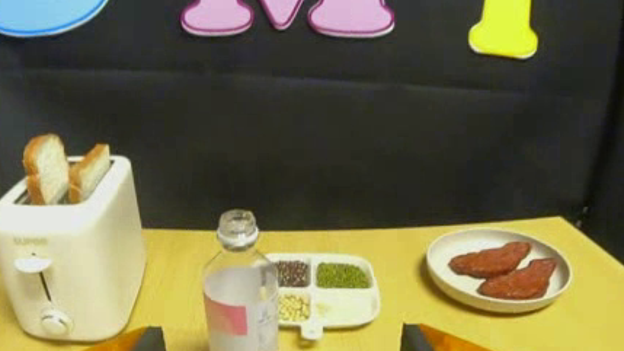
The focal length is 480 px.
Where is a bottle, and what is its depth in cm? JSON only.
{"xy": [239, 273], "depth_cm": 32.7}
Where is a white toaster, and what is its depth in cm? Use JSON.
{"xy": [64, 246], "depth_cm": 37.4}
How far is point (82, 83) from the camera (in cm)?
69.0
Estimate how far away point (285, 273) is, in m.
0.56
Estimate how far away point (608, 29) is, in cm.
85.0
